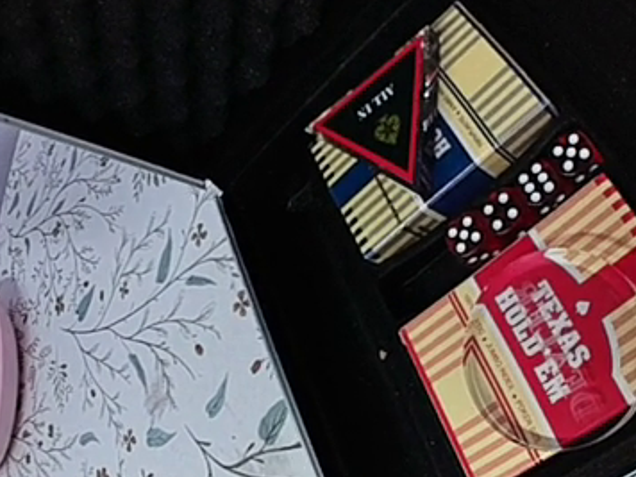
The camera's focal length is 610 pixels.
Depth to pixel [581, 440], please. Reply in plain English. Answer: Pixel [581, 440] sits 161 mm from the camera.
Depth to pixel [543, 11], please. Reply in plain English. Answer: Pixel [543, 11] sits 211 mm from the camera.
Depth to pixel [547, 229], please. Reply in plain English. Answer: Pixel [547, 229] sits 188 mm from the camera.
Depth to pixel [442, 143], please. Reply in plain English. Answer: Pixel [442, 143] sits 220 mm from the camera.
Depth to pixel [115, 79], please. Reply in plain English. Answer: Pixel [115, 79] sits 249 mm from the camera.
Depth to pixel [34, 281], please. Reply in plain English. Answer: Pixel [34, 281] sits 529 mm from the camera.
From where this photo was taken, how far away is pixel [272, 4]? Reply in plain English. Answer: The depth of pixel [272, 4] is 253 mm.
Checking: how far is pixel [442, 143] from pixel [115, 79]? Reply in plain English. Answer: Straight-line distance, pixel [442, 143] to pixel [115, 79]: 140 mm.
